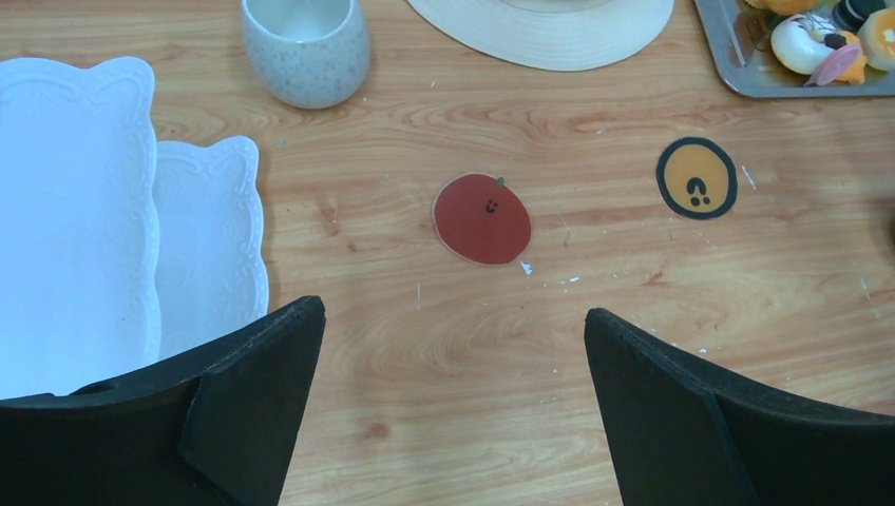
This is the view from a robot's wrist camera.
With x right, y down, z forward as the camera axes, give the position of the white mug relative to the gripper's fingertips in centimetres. (-8.9, -17.1, 17.4)
